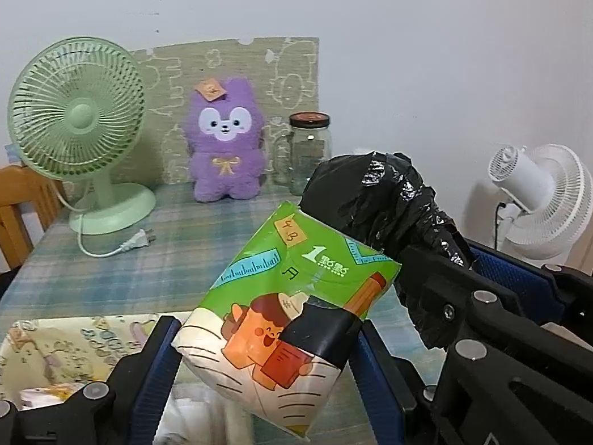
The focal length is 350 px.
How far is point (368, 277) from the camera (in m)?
0.114
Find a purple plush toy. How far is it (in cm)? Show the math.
Position in the image: (223, 127)
Opposite edges: (189, 142), (259, 136)
Size in the image = sqrt((259 - 189)^2 + (142 - 136)^2) = 70 px
Physical size ≈ 12.6 cm
Distance from the camera = focal length * physical size / size in the image = 350 * 12.6 / 70 = 63.0 cm
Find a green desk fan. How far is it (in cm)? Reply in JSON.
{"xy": [77, 101], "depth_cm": 40.3}
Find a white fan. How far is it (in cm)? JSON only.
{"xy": [547, 181], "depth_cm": 58.0}
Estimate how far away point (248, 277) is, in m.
0.117
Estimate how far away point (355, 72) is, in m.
0.627
